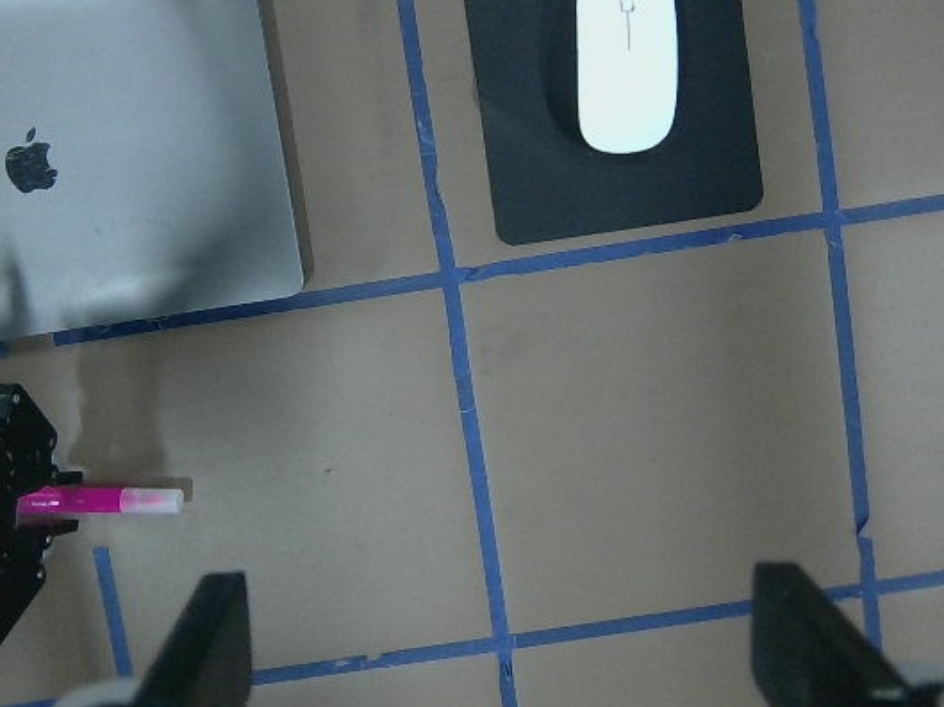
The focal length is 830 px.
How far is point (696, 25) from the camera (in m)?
0.491
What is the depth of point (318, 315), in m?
0.509
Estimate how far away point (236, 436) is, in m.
0.517
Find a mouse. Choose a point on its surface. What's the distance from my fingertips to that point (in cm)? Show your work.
Where the fingertips would meet: at (495, 588), depth ≈ 16.0 cm
Mouse: at (627, 0), depth ≈ 47.0 cm
Ahead = object depth − fingertip depth = 47.0 − 16.0 = 31.0 cm
Right of the fingertips ≈ 9.8 cm
Down from the fingertips ≈ -22.2 cm
Straight-line distance = √(ahead² + right² + down²) = √(31.0² + 9.8² + (-22.2)²) = 39.4 cm
